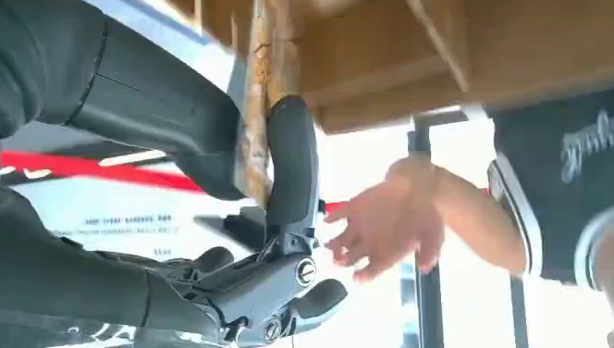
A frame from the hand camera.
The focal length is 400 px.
Which is closer to where the photo was taken from, the point at 432,60 or the point at 558,127? point at 432,60
Which object, the point at 156,213 or the point at 476,43, has more distance to the camera? point at 156,213
Is the point at 432,32 further away from the camera than the point at 568,138? (yes/no) No.
Work out how far the point at 595,229 is from the camera's viewpoint. In inches, please. Digits only. 27.1
What is the true 3D distance from the point at 156,213 to the point at 432,60, in inches? Digits only. 131.9
Calculate the distance from the point at 432,32 to the point at 568,138. In inches, please. Digits only. 25.8
